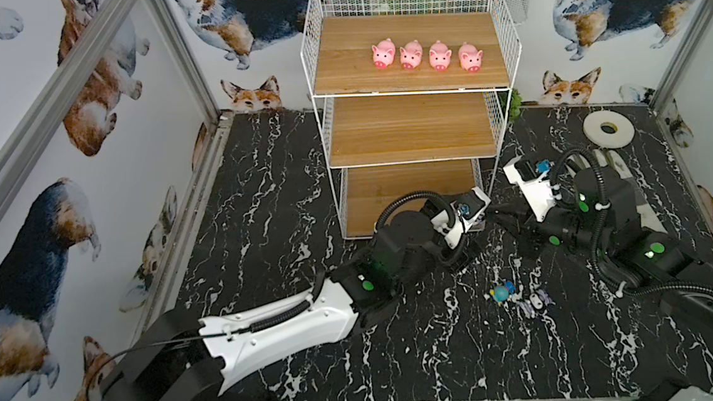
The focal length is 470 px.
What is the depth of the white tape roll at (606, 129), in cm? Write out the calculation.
Physical size ≈ 12.7 cm
Edge pixels: (581, 129), (632, 129)
Size in the image = 632 - 581 = 51 px
Distance from the camera = focal length * physical size / size in the image = 470 * 12.7 / 51 = 117.0 cm
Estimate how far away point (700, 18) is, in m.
1.05
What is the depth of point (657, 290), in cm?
53.6
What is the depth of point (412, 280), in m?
0.64
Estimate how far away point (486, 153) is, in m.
0.83
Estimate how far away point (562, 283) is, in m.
0.93
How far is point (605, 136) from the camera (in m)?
1.18
